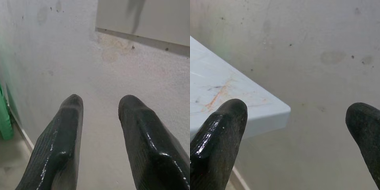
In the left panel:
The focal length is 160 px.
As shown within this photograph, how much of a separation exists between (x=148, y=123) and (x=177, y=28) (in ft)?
0.558

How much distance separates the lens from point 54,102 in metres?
0.538

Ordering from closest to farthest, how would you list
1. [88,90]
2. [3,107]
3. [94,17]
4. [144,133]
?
[144,133] < [94,17] < [88,90] < [3,107]

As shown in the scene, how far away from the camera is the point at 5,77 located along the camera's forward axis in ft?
3.483

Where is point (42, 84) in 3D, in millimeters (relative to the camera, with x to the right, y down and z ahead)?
(-191, -37, 580)

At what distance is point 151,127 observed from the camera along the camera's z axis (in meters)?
0.067

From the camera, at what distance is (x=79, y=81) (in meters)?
0.385

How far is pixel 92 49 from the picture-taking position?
12.58 inches

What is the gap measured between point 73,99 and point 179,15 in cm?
17.5

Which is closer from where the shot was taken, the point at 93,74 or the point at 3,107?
the point at 93,74

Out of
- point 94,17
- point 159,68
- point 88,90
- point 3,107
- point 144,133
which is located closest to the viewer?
point 144,133

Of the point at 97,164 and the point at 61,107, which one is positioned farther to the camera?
the point at 97,164

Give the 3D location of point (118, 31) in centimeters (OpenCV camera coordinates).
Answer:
(3.7, -10.2, 26.1)

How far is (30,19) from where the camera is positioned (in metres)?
0.511

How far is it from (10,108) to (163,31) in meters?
1.261

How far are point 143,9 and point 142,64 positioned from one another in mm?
75

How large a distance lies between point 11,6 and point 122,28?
1.914 feet

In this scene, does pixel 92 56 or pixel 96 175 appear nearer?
pixel 92 56

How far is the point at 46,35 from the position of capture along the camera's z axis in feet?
1.493

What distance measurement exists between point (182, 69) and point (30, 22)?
495mm

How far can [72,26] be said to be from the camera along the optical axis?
351 mm

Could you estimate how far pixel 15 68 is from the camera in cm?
81.8

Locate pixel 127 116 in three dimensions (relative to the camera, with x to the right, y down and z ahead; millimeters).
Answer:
(17, 11, 84)
